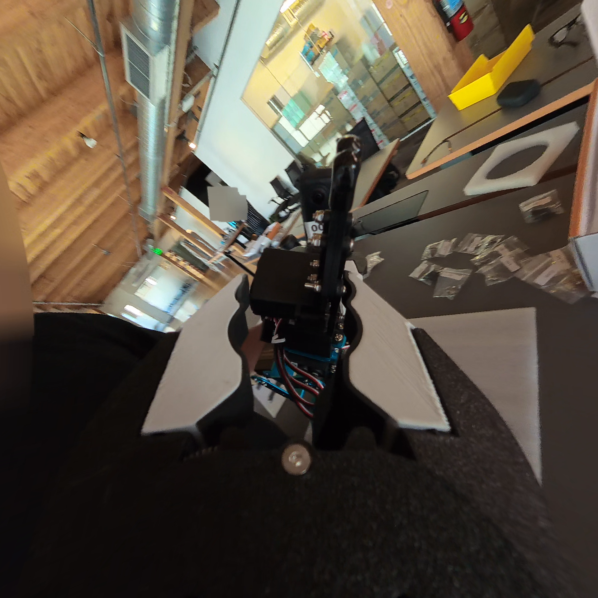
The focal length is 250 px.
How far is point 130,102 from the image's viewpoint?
384.8 centimetres

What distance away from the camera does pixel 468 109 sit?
128.9 centimetres

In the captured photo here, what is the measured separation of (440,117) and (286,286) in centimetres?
192.0

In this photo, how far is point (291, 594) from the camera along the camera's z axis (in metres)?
0.036

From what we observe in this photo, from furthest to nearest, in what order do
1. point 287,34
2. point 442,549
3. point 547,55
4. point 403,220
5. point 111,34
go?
1. point 287,34
2. point 111,34
3. point 547,55
4. point 403,220
5. point 442,549

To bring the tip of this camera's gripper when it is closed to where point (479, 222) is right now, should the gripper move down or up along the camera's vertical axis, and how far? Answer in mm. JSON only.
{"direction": "up", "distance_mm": 120}

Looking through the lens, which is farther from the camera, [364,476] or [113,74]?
[113,74]

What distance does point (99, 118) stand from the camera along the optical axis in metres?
3.507

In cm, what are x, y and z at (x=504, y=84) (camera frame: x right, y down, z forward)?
(95.0, -99.2, 116.2)

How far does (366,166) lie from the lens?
2.156 metres

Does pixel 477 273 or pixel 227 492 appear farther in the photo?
pixel 477 273

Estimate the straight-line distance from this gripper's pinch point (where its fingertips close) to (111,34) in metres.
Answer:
4.487

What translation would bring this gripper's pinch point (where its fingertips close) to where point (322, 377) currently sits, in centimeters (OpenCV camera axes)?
(2.0, 7.8, 4.8)

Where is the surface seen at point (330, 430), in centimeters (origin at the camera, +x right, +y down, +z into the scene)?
(3.4, 14.2, 27.1)

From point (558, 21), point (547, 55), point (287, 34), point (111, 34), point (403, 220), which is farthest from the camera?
point (287, 34)

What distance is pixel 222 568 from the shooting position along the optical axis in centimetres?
3.9

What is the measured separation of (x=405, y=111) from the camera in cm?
372.4

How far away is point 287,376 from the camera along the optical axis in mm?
200

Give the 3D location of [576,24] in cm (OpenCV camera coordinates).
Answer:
(112.3, -111.2, 101.6)

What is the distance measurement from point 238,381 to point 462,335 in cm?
36.6

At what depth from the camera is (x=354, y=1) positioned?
307.0cm

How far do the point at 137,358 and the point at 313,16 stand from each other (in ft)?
16.257

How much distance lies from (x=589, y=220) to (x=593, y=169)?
8.0 cm

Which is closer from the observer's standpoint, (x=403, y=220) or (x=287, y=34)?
(x=403, y=220)

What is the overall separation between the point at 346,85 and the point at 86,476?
16.623 ft

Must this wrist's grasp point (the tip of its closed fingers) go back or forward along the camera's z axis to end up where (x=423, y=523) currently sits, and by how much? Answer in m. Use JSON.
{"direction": "back", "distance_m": 0.109}

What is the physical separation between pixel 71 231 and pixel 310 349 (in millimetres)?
6134
